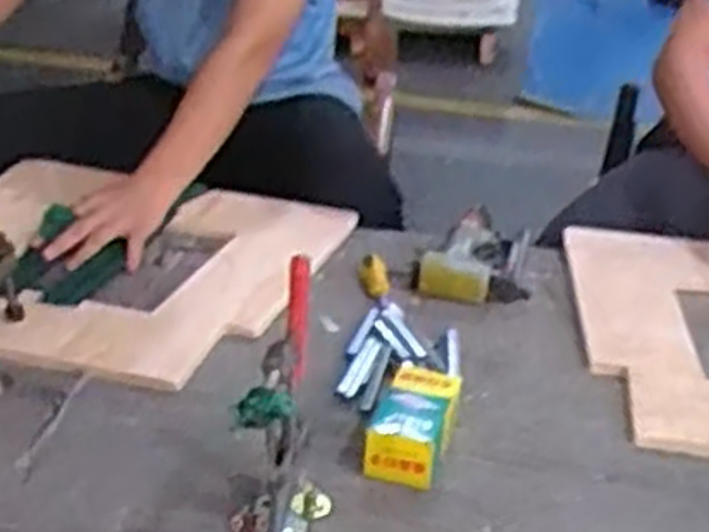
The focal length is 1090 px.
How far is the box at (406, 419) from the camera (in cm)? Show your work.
Edges: (423, 366), (393, 484)
True size: about 11.5 cm
Size in the image = sqrt((423 - 393)^2 + (484 - 366)^2) = 122 px
Depth = focal length * true size / size in the image = 1090 * 11.5 / 122 = 102.7 cm
